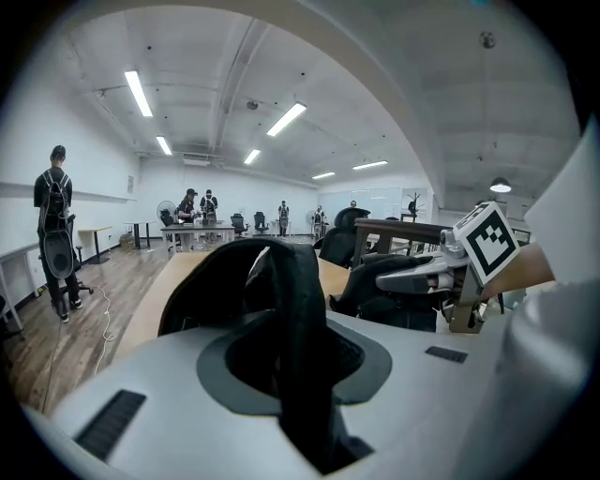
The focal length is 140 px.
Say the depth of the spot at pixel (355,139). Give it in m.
3.91 m
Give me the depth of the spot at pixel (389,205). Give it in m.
4.81 m
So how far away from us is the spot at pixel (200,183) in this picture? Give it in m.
4.57 m
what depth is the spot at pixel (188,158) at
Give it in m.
3.87 m
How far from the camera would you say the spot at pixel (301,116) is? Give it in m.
3.09 m
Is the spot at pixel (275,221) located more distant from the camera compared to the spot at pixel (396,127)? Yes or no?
Yes
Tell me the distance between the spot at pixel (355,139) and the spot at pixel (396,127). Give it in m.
1.38 m
